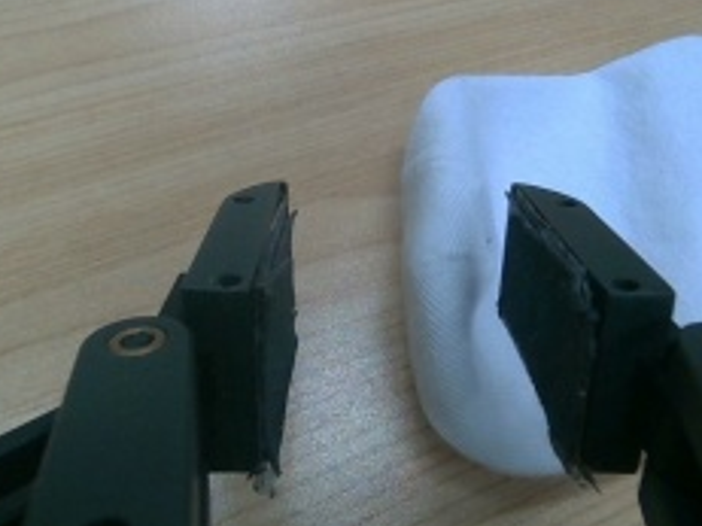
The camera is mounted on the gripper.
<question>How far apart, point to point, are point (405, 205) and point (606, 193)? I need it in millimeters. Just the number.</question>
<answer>42</answer>
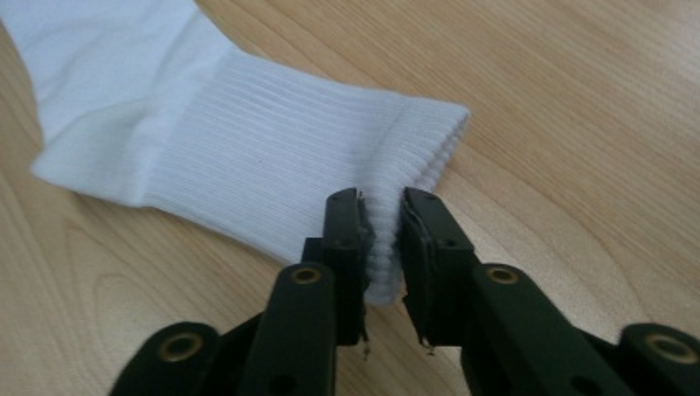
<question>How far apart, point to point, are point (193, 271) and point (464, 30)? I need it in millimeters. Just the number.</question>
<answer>150</answer>
